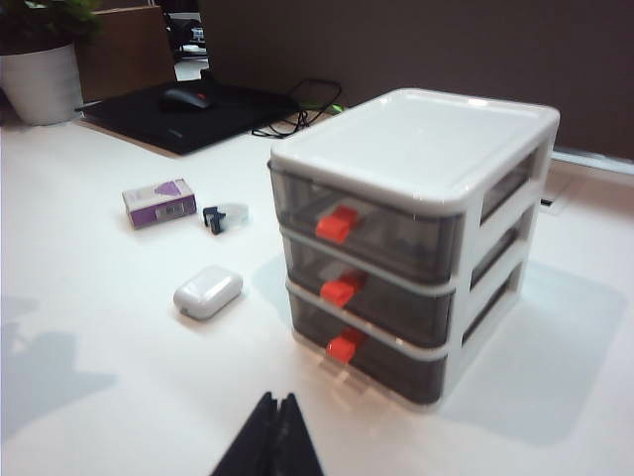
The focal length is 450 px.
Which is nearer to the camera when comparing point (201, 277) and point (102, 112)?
point (201, 277)

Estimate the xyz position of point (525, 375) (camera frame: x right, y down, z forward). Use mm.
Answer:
(143, 98, 319)

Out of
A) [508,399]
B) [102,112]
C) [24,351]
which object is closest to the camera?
[508,399]

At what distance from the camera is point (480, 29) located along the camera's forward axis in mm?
593

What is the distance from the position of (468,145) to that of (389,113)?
78 mm

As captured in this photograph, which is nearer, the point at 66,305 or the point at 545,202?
the point at 66,305

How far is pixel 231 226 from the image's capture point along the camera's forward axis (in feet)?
1.688

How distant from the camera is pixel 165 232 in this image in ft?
1.692

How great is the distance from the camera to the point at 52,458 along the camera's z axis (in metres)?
0.285

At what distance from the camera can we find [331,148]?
0.912 ft

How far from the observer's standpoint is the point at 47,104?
2.877 feet

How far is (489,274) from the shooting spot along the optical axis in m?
0.313

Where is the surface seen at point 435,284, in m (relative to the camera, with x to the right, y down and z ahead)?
(0.061, 0.026, 0.243)

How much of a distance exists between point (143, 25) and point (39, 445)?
3.143ft

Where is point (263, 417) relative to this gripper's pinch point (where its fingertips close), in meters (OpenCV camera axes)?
(-0.003, -0.002, -0.008)

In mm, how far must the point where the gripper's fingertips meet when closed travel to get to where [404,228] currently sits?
153

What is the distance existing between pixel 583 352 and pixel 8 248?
0.574m

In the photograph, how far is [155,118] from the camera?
2.642 feet

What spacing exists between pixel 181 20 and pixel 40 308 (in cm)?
137.9

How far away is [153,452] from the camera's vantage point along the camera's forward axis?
28.5 cm

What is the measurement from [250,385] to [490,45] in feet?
1.725

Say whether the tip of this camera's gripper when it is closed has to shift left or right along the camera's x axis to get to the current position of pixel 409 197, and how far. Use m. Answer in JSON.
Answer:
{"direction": "right", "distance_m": 0.052}

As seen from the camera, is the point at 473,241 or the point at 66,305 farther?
the point at 66,305

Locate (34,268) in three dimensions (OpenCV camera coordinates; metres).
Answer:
(-0.298, 0.033, 0.468)

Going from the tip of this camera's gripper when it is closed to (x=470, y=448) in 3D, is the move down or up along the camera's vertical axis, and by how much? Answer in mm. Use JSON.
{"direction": "down", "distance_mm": 92}

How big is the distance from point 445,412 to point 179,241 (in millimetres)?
330

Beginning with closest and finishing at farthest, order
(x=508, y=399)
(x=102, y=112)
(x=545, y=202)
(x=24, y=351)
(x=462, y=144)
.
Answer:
1. (x=462, y=144)
2. (x=508, y=399)
3. (x=24, y=351)
4. (x=545, y=202)
5. (x=102, y=112)
